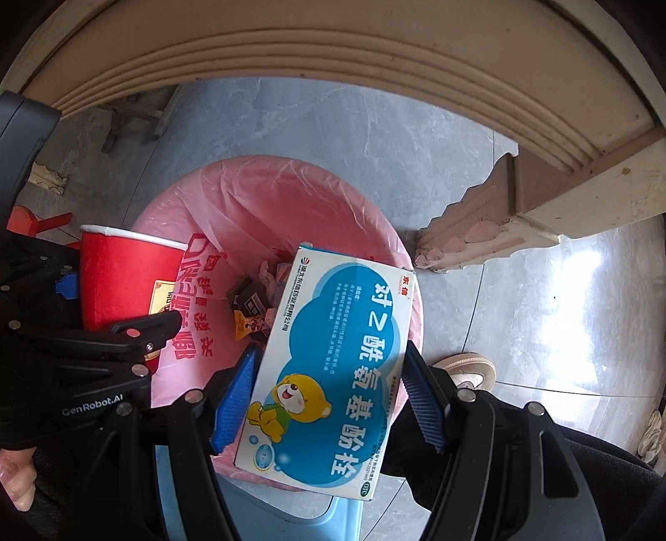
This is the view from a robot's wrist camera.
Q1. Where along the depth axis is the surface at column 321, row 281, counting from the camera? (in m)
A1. 0.117 m.

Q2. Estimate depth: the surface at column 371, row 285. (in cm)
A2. 11.5 cm.

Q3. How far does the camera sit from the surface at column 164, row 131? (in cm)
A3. 46.9 cm.

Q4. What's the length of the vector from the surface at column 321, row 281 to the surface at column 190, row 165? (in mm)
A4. 520 mm.

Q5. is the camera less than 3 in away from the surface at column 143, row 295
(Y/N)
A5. N.

